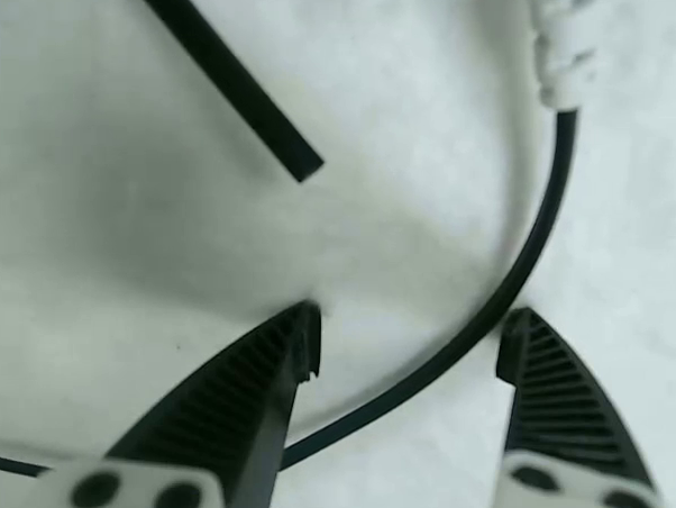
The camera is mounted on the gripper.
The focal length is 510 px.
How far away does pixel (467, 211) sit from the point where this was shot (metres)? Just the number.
0.099

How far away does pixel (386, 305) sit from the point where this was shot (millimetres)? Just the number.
113

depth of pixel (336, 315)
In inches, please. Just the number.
4.6

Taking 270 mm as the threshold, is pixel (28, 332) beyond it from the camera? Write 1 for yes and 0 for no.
0

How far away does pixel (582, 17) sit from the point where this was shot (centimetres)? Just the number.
7.8

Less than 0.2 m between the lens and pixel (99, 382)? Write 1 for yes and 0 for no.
1

